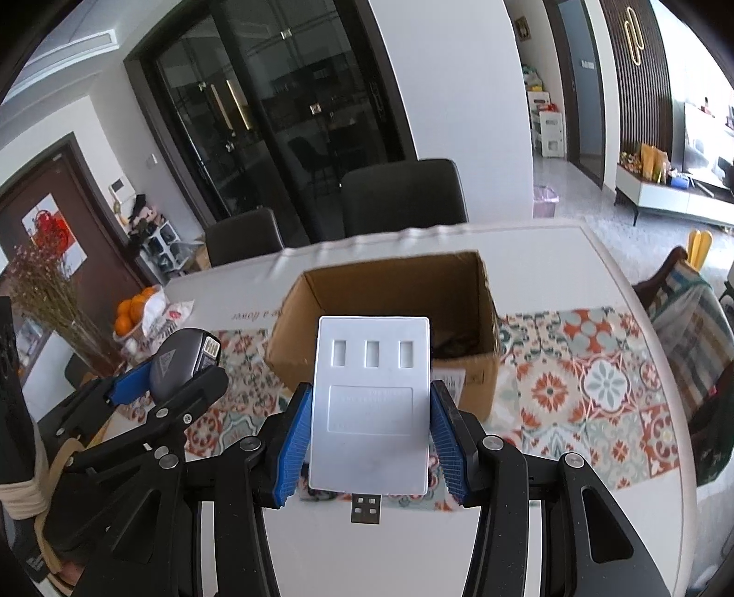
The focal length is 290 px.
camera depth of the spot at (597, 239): 47.8 cm
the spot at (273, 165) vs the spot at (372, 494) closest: the spot at (372, 494)
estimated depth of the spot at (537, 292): 43.3 cm
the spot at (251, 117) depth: 138.4 cm
